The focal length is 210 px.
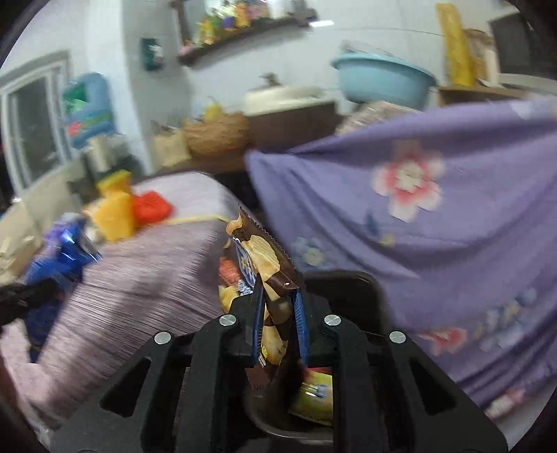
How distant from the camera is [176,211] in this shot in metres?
0.382

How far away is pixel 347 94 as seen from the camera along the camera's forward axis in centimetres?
55.7

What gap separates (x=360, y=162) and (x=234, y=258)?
15.48 inches

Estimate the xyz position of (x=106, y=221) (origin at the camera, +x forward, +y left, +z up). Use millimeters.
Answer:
(305, 322, 8)

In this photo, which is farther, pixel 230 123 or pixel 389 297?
pixel 230 123

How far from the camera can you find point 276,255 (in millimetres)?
116

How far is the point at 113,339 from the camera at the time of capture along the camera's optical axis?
0.492 ft

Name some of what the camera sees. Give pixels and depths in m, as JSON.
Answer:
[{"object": "glossy brown chip bag", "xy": [264, 258], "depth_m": 0.114}, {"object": "yellow wrapper", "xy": [313, 397], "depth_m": 0.360}, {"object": "dark bin", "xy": [348, 289], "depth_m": 0.395}]

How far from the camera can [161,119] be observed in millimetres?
862

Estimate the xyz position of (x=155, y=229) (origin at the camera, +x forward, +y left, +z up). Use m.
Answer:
(0.339, 0.221, -0.006)

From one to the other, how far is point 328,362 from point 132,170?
3.627 feet

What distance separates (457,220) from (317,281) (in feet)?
0.939

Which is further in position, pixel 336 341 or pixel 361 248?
pixel 361 248

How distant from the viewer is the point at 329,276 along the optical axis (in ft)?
1.295

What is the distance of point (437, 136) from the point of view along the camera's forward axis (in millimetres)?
256

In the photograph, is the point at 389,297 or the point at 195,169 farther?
the point at 195,169

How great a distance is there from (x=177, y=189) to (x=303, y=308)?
503 mm

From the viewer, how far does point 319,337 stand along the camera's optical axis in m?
0.073
